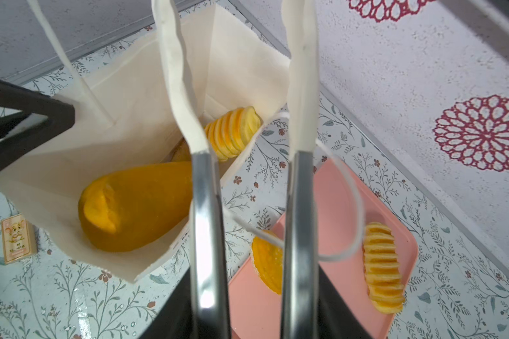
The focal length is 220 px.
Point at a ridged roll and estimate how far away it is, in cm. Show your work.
Pixel: (384, 265)
Endpoints: (364, 272), (399, 264)
Size in the image = sqrt((399 - 364)^2 + (272 - 264)^2) = 36 px
Physical size ≈ 6.6 cm
Distance = focal length * physical size / size in the image = 220 * 6.6 / 36 = 40.3 cm
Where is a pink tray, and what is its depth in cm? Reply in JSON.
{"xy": [337, 196], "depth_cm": 47.7}
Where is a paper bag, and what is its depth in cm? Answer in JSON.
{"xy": [134, 101], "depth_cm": 20.7}
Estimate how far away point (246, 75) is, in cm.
26.2
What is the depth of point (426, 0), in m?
0.38
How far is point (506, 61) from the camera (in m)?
0.35
